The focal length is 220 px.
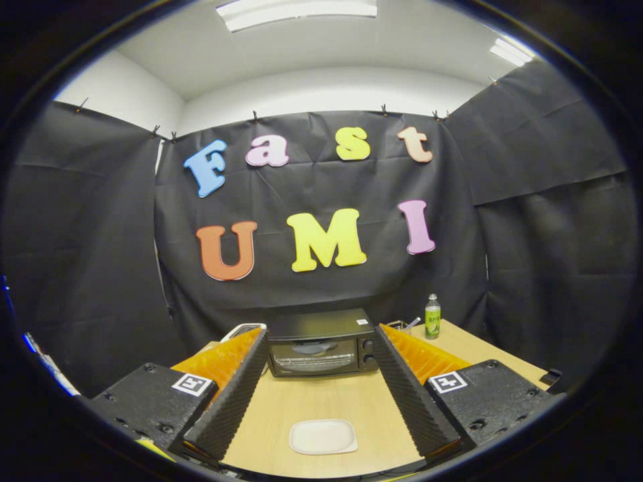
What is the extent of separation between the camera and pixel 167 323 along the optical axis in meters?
0.854

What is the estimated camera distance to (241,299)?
93.8 centimetres

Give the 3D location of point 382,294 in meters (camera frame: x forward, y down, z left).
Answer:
(0.968, 0.282, -0.286)

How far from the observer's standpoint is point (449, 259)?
1.019 m

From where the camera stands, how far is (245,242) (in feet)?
3.281

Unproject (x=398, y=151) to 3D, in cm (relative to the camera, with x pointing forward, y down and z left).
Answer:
(112.4, -60.0, -44.7)

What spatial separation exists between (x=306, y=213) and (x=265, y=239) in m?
0.247

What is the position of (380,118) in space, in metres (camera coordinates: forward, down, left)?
(1.179, -0.920, -0.378)

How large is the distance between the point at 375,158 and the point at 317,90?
969 millimetres

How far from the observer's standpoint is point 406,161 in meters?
1.108

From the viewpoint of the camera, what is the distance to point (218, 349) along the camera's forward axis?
99 millimetres

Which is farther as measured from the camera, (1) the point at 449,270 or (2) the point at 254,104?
(2) the point at 254,104

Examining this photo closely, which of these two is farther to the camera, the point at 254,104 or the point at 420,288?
the point at 254,104

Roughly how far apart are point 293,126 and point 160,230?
1020 mm

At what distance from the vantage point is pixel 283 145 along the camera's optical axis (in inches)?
43.92

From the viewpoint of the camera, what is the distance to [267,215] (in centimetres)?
104.5

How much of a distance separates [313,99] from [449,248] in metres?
1.507

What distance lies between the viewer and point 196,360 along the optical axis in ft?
0.271

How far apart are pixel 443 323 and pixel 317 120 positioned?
142.9 centimetres

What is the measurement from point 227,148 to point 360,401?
4.765ft

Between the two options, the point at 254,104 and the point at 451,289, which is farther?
the point at 254,104
